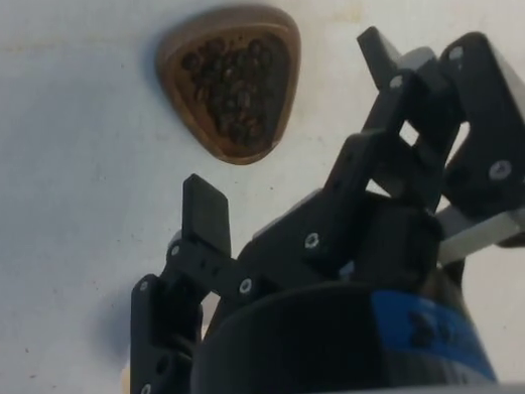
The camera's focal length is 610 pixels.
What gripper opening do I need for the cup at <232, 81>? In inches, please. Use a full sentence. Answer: Measured across, the cup at <232, 81> comes to 2.8 in.
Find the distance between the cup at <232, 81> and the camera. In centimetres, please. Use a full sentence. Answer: From where the picture was taken, the cup at <232, 81> is about 33.8 cm away.
